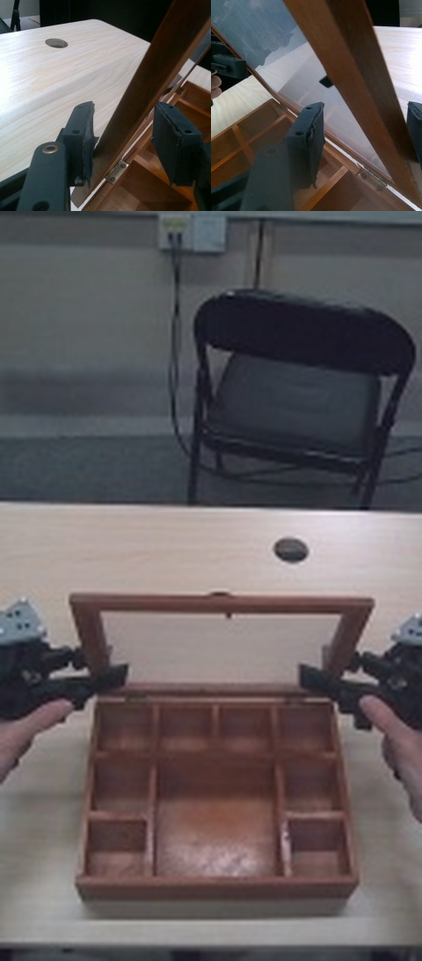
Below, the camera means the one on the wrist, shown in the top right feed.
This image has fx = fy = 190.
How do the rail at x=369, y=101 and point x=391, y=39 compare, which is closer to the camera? The rail at x=369, y=101 is closer.
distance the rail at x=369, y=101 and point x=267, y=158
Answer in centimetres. Roughly 3.9 centimetres.
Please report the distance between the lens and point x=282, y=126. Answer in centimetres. Its depth is about 25.3 centimetres.
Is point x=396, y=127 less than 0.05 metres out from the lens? no
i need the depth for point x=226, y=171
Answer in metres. I'd estimate 0.240 metres.
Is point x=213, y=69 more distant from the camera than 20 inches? no
